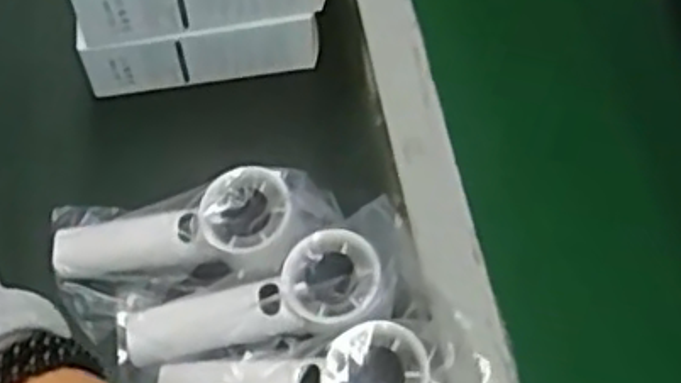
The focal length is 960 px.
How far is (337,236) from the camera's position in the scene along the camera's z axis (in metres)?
0.564

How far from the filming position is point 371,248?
1.822 ft

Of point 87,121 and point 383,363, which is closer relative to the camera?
point 383,363

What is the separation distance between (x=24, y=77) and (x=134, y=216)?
0.214 meters

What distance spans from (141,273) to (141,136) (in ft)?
0.548

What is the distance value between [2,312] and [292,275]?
296mm

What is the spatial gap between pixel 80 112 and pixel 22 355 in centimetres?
48.6

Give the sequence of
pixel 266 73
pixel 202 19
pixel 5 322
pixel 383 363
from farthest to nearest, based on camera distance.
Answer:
pixel 266 73 → pixel 202 19 → pixel 383 363 → pixel 5 322

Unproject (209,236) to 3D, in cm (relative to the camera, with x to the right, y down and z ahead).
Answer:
(-8.0, 2.7, 57.7)

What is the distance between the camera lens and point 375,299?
547mm

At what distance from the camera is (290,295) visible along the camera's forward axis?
56.3cm

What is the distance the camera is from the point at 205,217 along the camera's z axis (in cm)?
58.2

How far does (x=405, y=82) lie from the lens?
687mm

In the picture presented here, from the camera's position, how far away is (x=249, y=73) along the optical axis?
69.1 cm

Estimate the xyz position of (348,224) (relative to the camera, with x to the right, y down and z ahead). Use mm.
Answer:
(4, 19, 562)

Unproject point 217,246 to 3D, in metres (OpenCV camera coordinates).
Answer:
(-0.074, 0.033, 0.574)

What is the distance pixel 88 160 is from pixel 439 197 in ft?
0.910

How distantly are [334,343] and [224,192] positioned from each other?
0.118 metres

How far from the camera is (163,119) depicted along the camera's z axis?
723 millimetres

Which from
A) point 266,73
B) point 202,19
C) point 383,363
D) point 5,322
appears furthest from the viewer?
point 266,73

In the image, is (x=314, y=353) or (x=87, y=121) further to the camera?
(x=87, y=121)

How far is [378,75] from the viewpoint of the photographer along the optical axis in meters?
0.692
